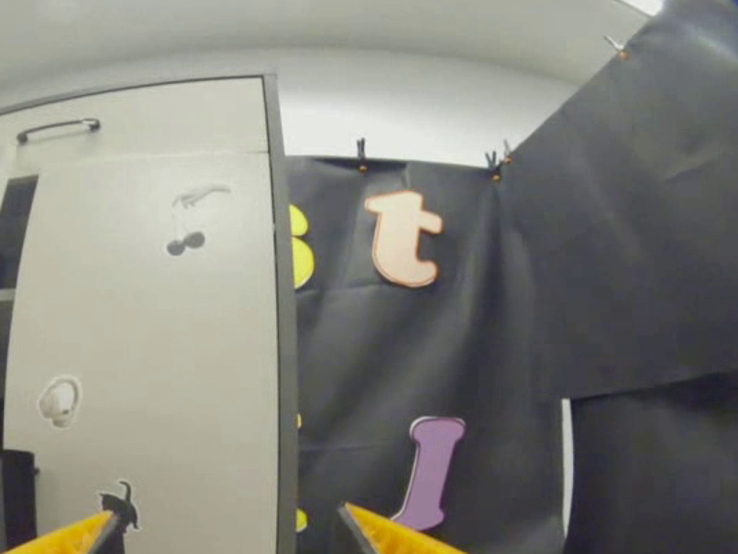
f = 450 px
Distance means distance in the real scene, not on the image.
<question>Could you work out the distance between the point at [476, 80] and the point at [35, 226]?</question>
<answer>The point at [476, 80] and the point at [35, 226] are 244.7 centimeters apart.</answer>
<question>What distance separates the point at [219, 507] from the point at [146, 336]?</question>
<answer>From the point at [219, 507] to the point at [146, 336] it is 18.4 centimeters.</answer>
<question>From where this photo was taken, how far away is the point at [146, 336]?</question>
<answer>In this image, the depth of the point at [146, 336] is roughly 33.8 centimeters.</answer>
